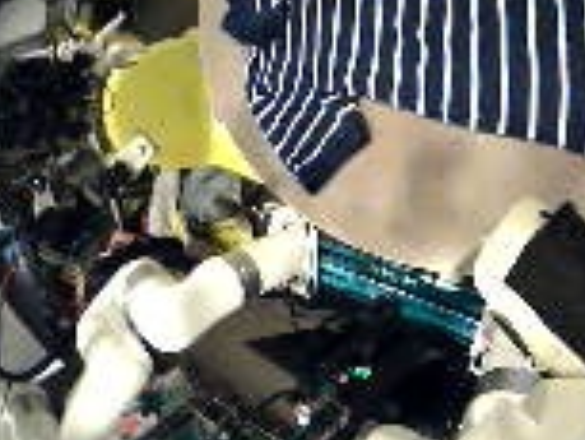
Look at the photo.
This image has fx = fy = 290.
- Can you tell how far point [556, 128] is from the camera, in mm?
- That's 195 mm.
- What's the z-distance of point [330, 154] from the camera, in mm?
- It's roughly 394 mm from the lens.
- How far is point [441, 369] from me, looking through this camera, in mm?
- 401 mm from the camera.
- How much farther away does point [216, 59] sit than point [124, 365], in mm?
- 163 mm more distance.
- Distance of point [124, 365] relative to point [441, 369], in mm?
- Just about 514 mm.
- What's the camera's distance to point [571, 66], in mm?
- Point [571, 66] sits about 173 mm away.
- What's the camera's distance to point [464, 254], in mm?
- The camera is 295 mm from point [464, 254].
